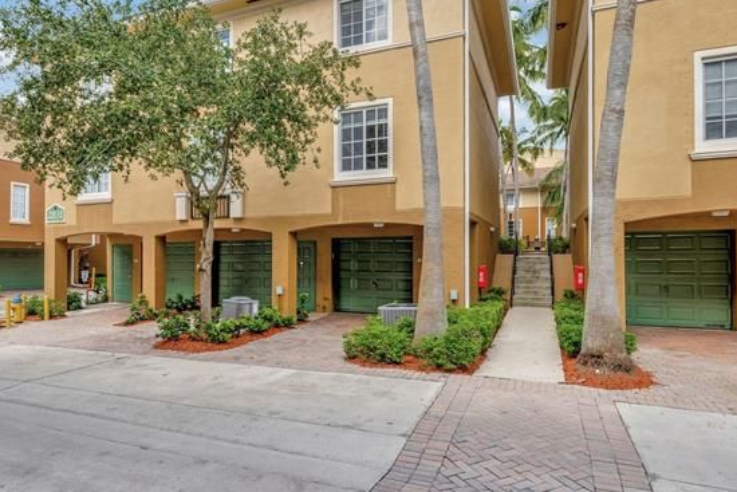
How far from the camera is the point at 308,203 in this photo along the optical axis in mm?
13407

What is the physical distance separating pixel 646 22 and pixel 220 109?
27.5ft

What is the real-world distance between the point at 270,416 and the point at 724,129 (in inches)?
375

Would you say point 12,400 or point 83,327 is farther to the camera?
point 83,327

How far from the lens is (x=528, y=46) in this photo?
93.2ft

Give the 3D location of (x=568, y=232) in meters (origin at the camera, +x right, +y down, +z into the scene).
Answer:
(7.31, -0.55, 20.84)

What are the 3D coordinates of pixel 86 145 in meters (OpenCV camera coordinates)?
(-5.33, -1.89, 9.72)

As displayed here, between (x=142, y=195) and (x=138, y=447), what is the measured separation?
37.3 feet

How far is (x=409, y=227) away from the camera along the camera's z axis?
1446cm

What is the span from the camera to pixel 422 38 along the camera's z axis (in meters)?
9.32

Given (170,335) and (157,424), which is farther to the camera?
(170,335)

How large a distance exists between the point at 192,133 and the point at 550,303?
1147 cm

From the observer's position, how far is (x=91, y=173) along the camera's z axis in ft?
32.8

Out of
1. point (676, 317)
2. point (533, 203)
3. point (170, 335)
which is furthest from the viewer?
point (533, 203)

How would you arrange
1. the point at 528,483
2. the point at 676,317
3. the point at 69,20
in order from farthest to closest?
the point at 676,317 → the point at 69,20 → the point at 528,483

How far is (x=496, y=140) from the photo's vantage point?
74.6 ft

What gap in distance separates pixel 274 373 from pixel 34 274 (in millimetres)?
23120

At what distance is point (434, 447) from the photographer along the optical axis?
572cm

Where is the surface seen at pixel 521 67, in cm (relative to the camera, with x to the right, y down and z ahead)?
(786, -927, 2837)

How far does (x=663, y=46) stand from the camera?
35.0ft

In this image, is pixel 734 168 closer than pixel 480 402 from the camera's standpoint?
No

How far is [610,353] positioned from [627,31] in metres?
4.79

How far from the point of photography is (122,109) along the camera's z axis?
883 centimetres
